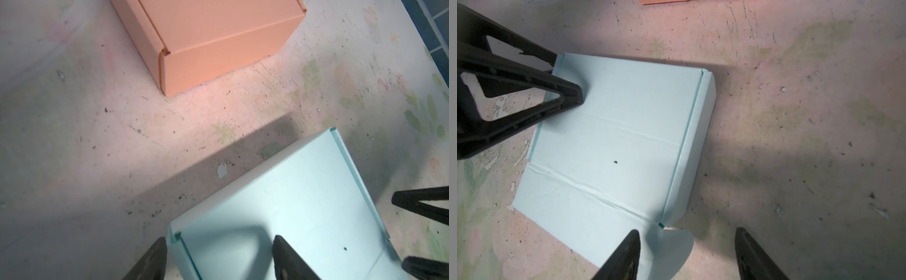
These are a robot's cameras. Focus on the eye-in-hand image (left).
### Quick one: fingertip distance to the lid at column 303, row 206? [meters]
Approximately 0.066 m.

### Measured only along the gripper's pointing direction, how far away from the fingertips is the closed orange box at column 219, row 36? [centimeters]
Approximately 7.3 cm.

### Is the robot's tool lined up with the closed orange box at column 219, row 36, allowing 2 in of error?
No.

